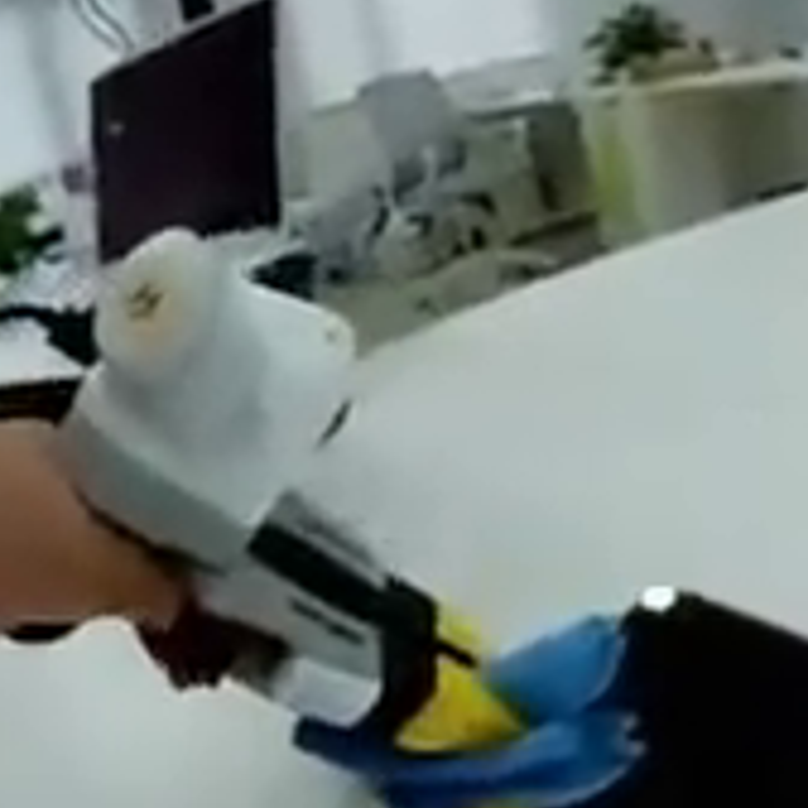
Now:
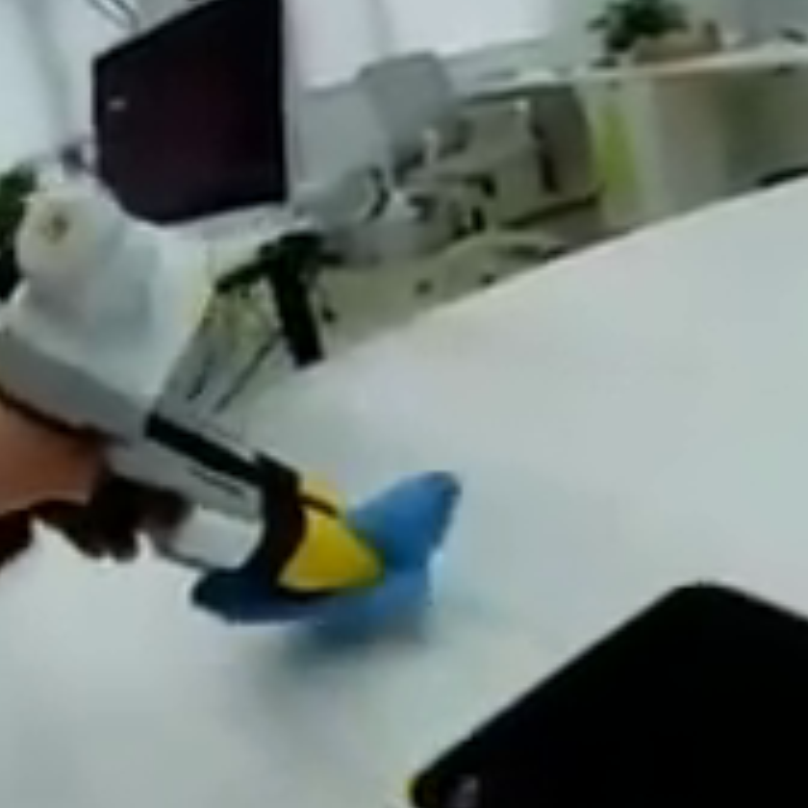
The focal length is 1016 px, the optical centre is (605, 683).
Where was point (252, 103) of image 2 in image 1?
[246, 126]
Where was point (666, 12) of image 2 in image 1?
[662, 29]
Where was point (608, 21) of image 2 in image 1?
[604, 39]
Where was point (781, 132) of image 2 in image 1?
[778, 148]
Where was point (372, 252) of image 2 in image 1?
[373, 270]
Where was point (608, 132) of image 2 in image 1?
[605, 150]
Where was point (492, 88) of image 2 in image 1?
[490, 107]
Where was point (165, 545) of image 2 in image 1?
moved
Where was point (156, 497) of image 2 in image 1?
moved
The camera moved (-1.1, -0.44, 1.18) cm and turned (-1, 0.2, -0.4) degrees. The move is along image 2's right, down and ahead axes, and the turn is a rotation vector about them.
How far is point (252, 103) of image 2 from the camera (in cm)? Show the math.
Same point in image 1: (246, 126)
Lens distortion: too large to triangulate
Estimated depth ≈ 73.5 cm
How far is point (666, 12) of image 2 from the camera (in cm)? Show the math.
Same point in image 1: (662, 29)
Lens distortion: too large to triangulate
Estimated depth ≈ 391.6 cm
